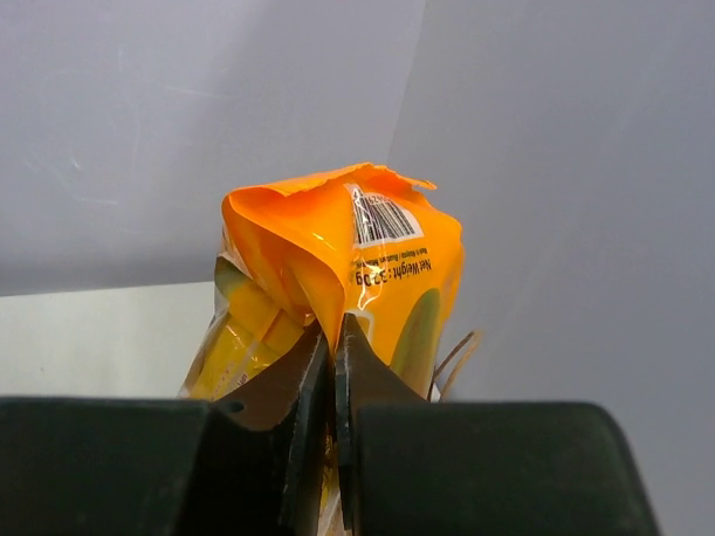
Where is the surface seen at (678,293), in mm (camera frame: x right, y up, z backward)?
(268, -21, -379)

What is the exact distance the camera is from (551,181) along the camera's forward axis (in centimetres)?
49.8

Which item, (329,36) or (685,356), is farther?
(329,36)

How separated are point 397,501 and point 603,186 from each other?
48.1cm

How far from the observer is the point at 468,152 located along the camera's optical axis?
0.62 m

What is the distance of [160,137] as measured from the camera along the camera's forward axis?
26.58 inches

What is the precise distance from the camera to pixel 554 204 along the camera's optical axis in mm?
498

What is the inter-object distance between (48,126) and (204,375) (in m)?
0.62

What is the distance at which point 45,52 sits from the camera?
564 millimetres

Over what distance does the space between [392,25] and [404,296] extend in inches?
25.08

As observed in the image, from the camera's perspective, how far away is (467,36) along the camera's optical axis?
604 mm

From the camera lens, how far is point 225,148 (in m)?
0.72

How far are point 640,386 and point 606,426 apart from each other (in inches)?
18.15

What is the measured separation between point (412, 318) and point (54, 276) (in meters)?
0.81

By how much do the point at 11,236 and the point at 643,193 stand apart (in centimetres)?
84.2

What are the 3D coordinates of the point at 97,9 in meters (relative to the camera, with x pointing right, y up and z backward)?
(-0.316, 0.314, -0.554)

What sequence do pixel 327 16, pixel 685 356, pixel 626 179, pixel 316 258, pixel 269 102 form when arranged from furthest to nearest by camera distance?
pixel 269 102
pixel 327 16
pixel 626 179
pixel 685 356
pixel 316 258

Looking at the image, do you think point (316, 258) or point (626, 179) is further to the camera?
point (626, 179)

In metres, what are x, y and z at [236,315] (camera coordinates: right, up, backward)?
(-0.044, -0.017, -0.167)

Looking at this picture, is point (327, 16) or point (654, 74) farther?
point (327, 16)

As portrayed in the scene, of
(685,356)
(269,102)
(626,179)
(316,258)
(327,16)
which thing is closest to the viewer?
(316,258)

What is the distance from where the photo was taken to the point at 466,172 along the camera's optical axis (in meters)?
0.64

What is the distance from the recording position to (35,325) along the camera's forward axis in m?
0.69
